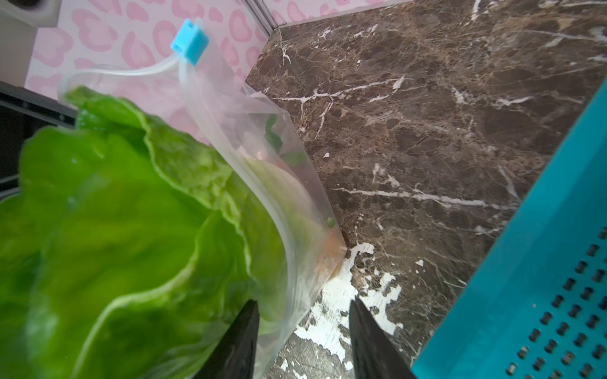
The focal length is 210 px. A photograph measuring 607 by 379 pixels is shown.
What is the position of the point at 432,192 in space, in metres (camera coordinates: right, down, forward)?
(0.148, 0.003, 0.241)

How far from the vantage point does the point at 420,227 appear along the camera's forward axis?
9.29 inches

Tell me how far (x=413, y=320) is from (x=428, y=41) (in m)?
0.35

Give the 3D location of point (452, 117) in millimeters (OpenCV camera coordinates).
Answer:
(183, -82, 258)

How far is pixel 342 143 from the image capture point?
1.093ft

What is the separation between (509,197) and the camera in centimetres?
20.4

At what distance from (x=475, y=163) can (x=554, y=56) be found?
13.3 cm

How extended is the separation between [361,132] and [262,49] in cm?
44.4

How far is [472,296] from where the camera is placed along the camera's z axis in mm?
116

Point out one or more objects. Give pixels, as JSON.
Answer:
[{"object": "blue slider", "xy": [190, 42]}]

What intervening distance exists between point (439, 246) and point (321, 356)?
0.17 m

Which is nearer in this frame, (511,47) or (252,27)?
(511,47)

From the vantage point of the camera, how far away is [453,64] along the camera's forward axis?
0.920ft

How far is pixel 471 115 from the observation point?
248mm

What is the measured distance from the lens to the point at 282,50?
1.748 ft

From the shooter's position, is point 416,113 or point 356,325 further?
point 416,113

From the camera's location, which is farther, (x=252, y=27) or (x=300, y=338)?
(x=252, y=27)

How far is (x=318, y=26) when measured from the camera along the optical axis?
484mm
